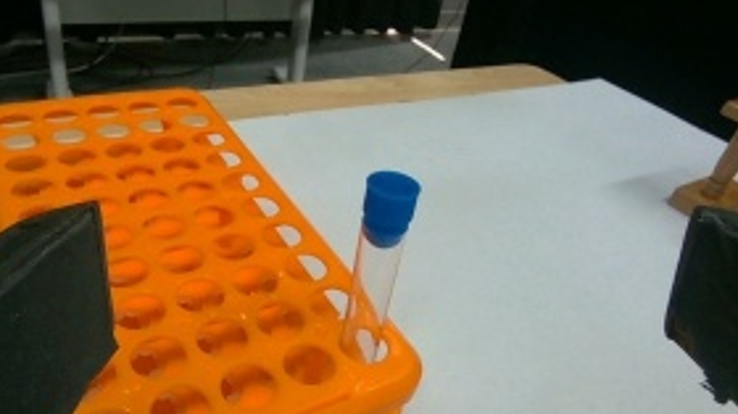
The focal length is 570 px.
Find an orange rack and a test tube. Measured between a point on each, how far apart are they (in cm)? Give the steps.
Orange rack: at (230, 402), depth: about 19.0 cm
Test tube: at (391, 185), depth: about 17.1 cm
Gap in the image plane: about 8.8 cm
Depth gap = 19.0 - 17.1 = 1.9 cm
Distance = sqrt(gap in the image plane^2 + depth gap^2) = sqrt(8.8^2 + 1.9^2) = 9.0 cm
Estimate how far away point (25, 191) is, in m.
0.257
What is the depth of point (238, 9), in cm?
177.7
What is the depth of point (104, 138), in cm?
29.6
